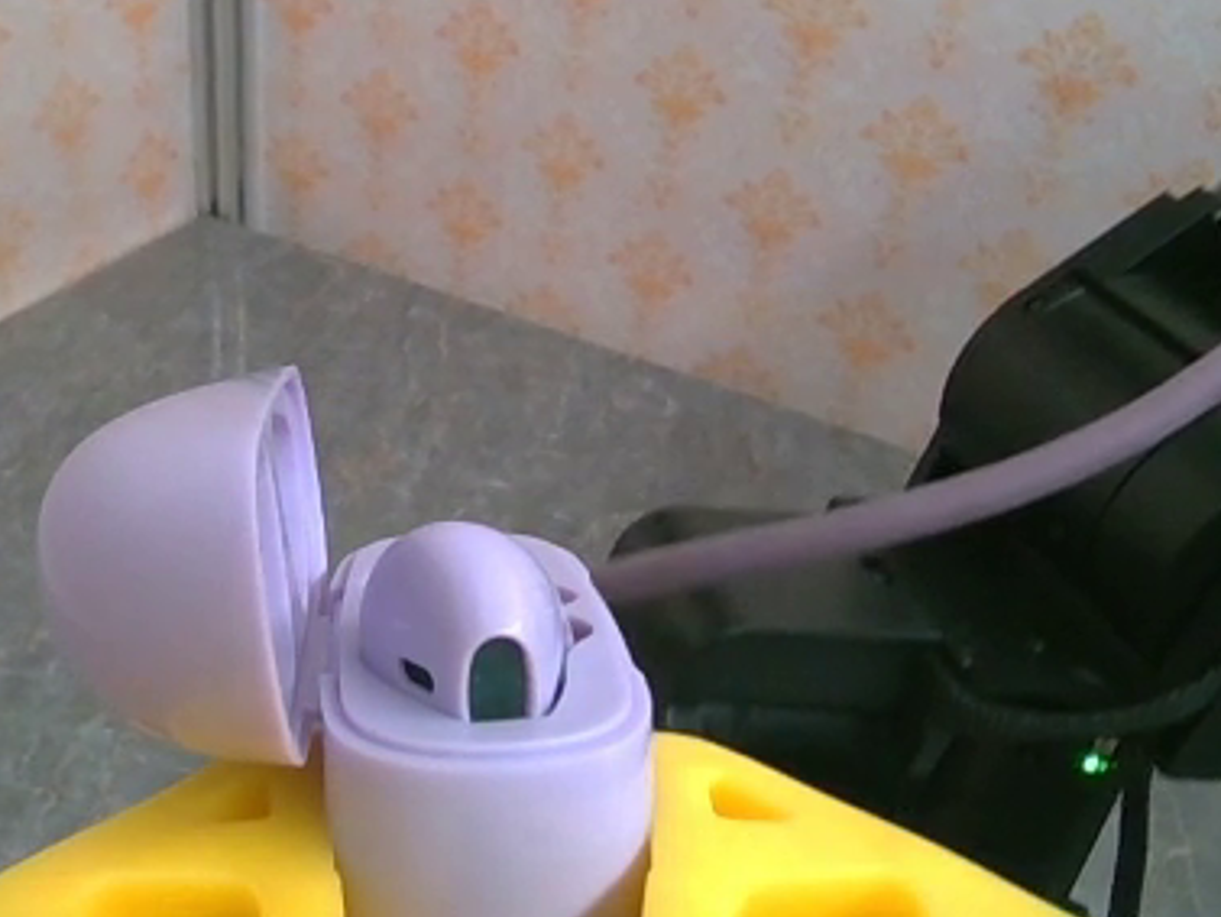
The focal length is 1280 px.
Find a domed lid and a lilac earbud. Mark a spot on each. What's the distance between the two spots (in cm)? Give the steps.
Domed lid: at (182, 558), depth ~ 7.3 cm
Lilac earbud: at (464, 623), depth ~ 7.4 cm
Gap across the image ~ 1.7 cm
Depth gap = 7.4 - 7.3 = 0.1 cm
Total distance = sqrt(gap across the image**2 + depth gap**2) = sqrt(1.7**2 + 0.1**2) = 1.7 cm
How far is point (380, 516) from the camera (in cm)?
64.8
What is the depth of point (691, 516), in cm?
24.1
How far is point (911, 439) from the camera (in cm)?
79.5
